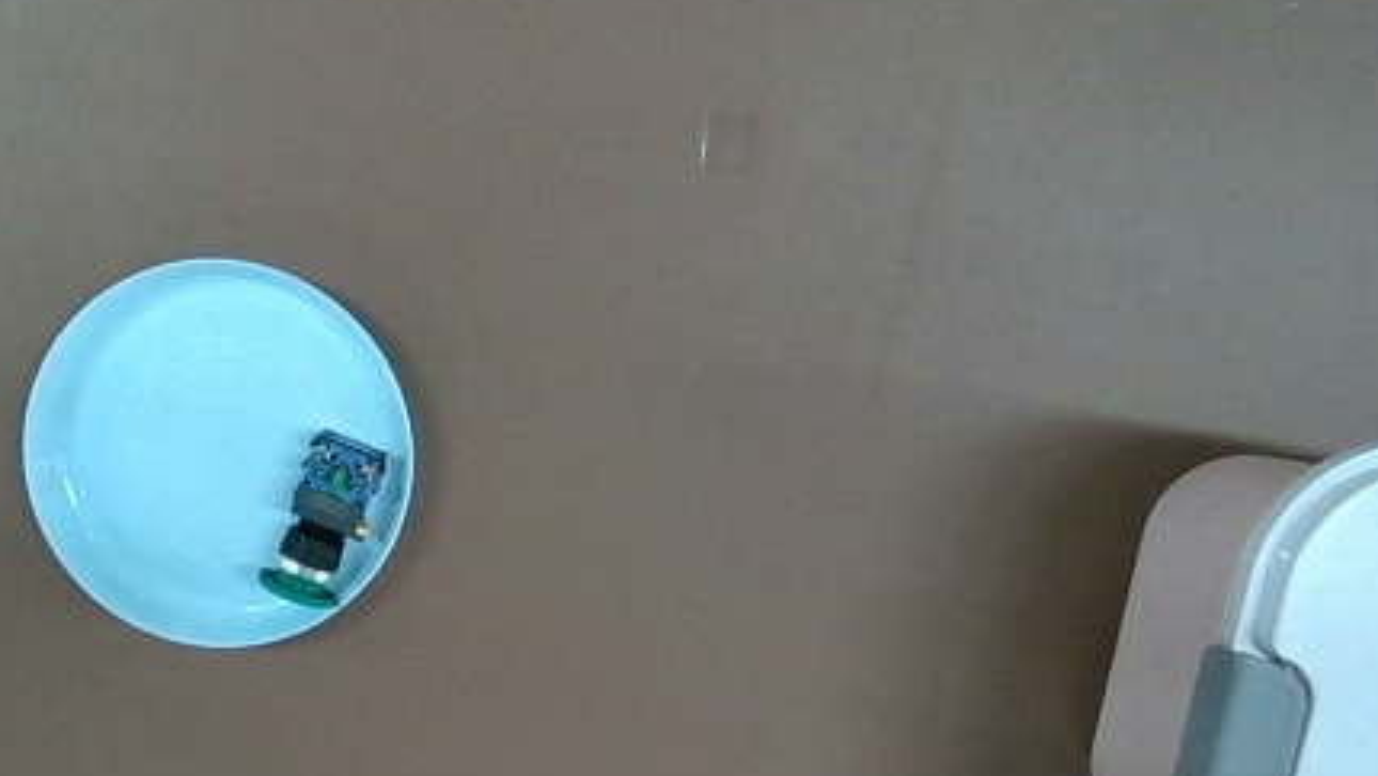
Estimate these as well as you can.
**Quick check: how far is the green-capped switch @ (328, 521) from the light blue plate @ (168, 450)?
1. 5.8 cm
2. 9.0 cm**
2

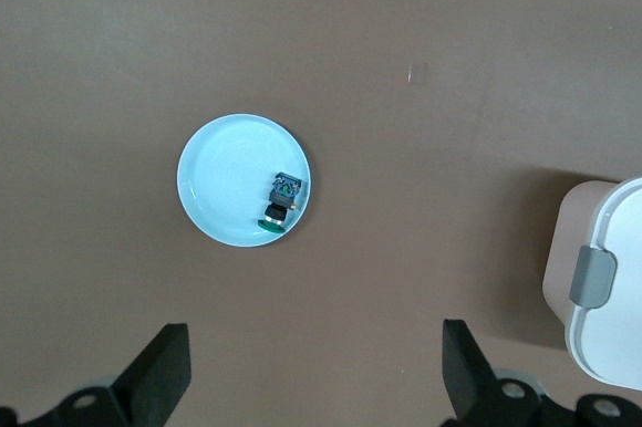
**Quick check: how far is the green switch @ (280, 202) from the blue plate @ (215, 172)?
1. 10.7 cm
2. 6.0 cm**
1

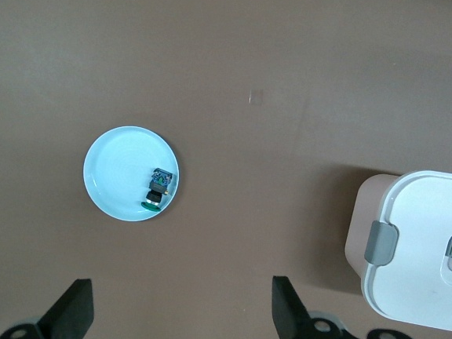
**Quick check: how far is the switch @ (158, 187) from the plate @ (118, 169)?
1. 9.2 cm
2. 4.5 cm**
1

